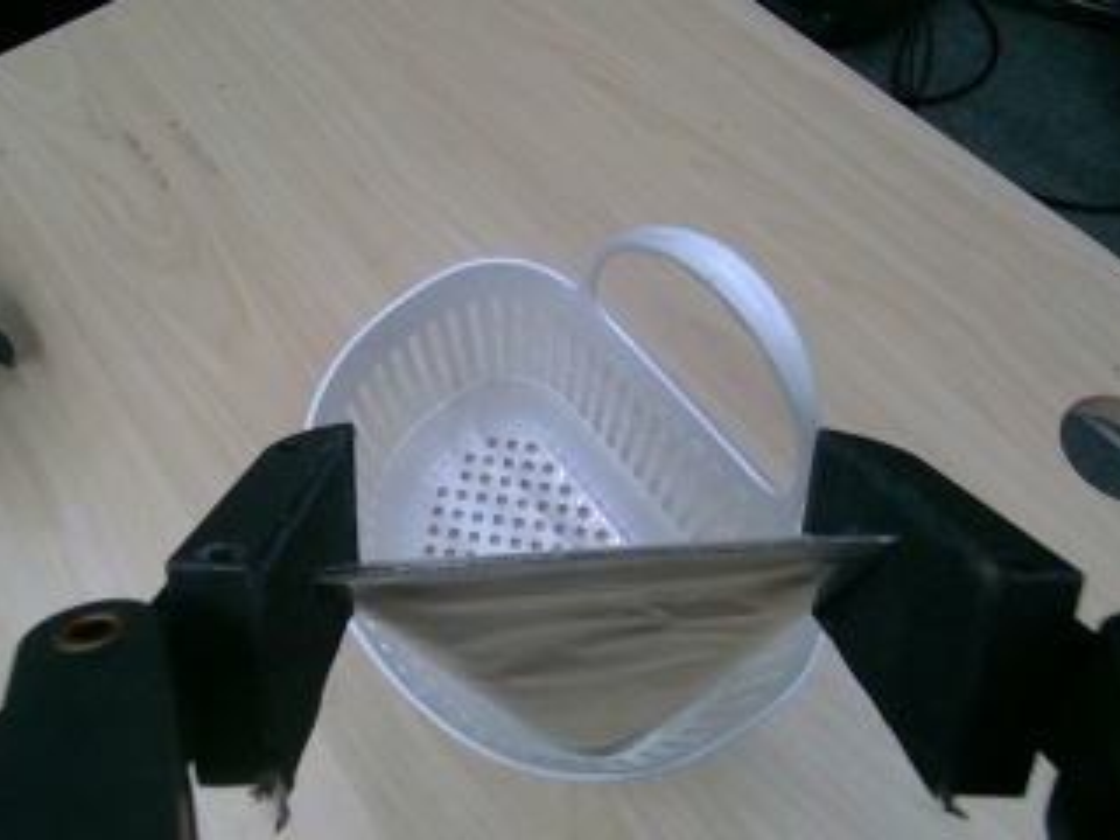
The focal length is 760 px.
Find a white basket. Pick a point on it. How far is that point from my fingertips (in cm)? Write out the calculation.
Where the fingertips would meet: pixel (566, 464), depth ~ 11.2 cm
White basket: pixel (540, 446), depth ~ 32.6 cm
Ahead = object depth - fingertip depth = 32.6 - 11.2 = 21.4 cm
Right of the fingertips ~ 0.6 cm
Down from the fingertips ~ 0.5 cm
Total distance = sqrt(ahead**2 + right**2 + down**2) = sqrt(21.4**2 + 0.6**2 + 0.5**2) = 21.4 cm
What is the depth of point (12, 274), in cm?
38.2
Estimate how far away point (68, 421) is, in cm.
34.5
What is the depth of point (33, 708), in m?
0.057
